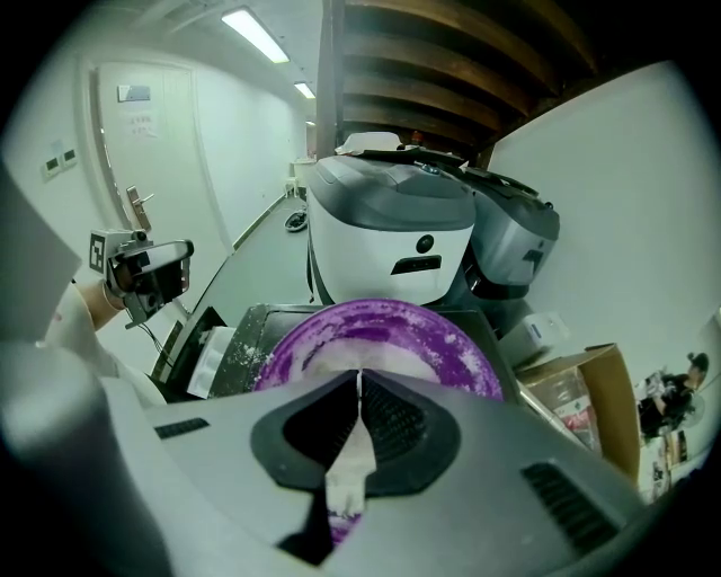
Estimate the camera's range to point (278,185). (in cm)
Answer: It's roughly 318.4 centimeters from the lens.
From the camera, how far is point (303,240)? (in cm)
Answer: 217.9 centimeters or so.
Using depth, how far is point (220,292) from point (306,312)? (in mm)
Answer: It's about 1782 millimeters.
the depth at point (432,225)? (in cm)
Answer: About 37.7 centimeters from the camera.
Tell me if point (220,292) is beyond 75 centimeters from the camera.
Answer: Yes
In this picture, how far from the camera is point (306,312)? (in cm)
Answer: About 31.8 centimeters.
